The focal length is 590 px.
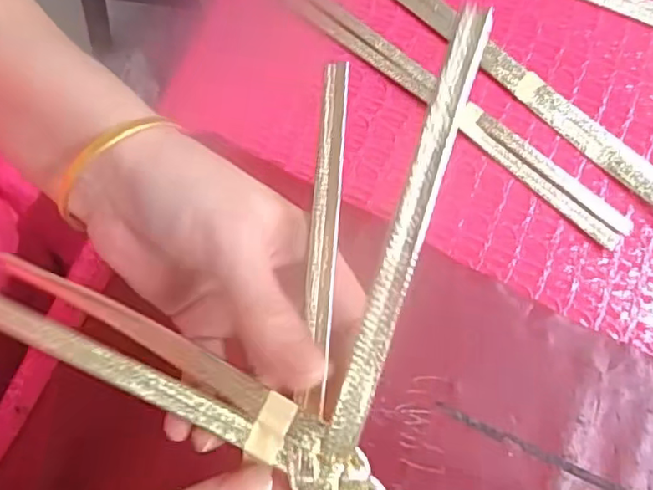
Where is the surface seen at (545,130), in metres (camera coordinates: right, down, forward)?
(0.126, -0.067, 0.340)

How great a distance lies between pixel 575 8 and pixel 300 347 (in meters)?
0.304

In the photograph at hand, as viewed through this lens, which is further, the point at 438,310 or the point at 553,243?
the point at 553,243

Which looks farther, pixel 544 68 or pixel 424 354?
pixel 544 68

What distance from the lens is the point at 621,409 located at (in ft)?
0.967

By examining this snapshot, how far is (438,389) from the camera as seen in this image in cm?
29.1

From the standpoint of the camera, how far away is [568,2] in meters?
0.357

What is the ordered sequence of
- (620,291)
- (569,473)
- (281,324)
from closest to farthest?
(281,324), (569,473), (620,291)

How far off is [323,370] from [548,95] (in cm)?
25.1

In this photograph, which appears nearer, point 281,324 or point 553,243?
point 281,324

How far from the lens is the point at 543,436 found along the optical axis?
289mm

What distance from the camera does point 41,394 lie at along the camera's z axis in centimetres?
29.5

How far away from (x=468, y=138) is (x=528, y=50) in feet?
0.238

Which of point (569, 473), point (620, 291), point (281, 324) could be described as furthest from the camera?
point (620, 291)

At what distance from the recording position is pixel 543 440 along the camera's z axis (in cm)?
28.9

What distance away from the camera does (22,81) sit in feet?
0.707

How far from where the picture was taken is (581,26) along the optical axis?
35.4 cm

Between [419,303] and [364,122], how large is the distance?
0.358ft

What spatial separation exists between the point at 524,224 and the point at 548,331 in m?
0.061

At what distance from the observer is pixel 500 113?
0.338m

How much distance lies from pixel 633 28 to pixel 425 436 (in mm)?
272

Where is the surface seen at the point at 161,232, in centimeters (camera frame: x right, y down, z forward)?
(-5.4, -0.5, 19.0)

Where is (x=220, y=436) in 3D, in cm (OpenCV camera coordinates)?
(-3.2, 5.6, 18.4)
